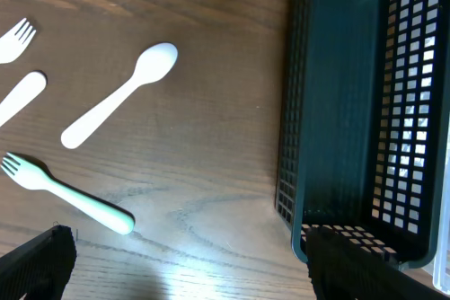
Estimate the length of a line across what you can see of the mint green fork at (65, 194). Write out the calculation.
Physical size: about 15.6 cm
Endpoints: (3, 162), (131, 230)
Apparent size = sqrt((131 - 3)^2 + (230 - 162)^2) = 145 px
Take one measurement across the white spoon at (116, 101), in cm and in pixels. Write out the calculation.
Physical size: about 15.9 cm
Endpoints: (69, 148), (173, 45)
Apparent size = sqrt((173 - 69)^2 + (148 - 45)^2) = 146 px
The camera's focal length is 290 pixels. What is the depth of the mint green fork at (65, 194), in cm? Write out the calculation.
Depth = focal length * physical size / apparent size = 290 * 15.6 / 145 = 31.2 cm
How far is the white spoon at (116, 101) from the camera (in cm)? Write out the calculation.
Depth = focal length * physical size / apparent size = 290 * 15.9 / 146 = 31.6 cm
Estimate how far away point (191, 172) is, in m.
0.326
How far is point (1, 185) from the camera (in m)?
0.316
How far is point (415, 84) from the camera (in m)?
0.275
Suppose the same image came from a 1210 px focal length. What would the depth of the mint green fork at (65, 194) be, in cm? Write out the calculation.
Depth = focal length * physical size / apparent size = 1210 * 15.6 / 145 = 130.2 cm
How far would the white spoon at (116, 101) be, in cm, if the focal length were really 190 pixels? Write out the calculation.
Depth = focal length * physical size / apparent size = 190 * 15.9 / 146 = 20.7 cm
